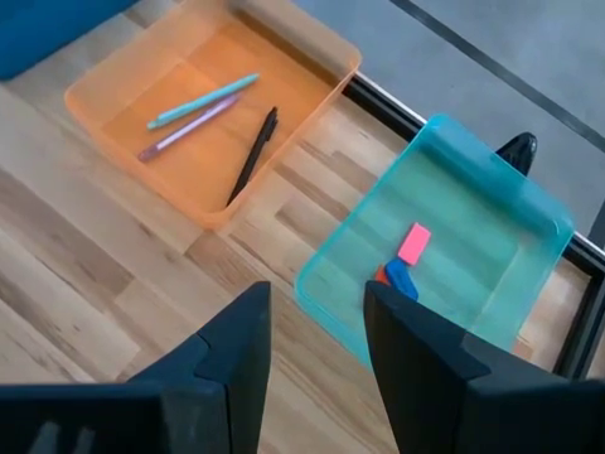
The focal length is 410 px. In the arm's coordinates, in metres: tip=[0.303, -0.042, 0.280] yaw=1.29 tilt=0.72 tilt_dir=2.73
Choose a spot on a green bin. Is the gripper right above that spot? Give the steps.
Green bin: pixel (443, 257)
Where the gripper would land: (259, 355)
Offset right in the image ~ 0.201 m
Offset up in the image ~ 0.106 m
Image right, in the arm's axes = (cos(yaw), sin(yaw)) = (cos(1.29), sin(1.29)) = (0.277, 0.961)
Image up, in the arm's axes = (-sin(yaw), cos(yaw)) = (-0.961, 0.277)
Move = offset right * image right + offset up * image up = 0.201 * (0.277, 0.961) + 0.106 * (-0.961, 0.277) = (-0.046, 0.223) m
Goal = tip + move = (0.303, -0.042) + (-0.046, 0.223) = (0.257, 0.181) m
Distance to move = sqrt((-0.046)**2 + 0.223**2) = 0.228 m
Lined up (within 0.02 m)? 0.228 >= 0.02, so no
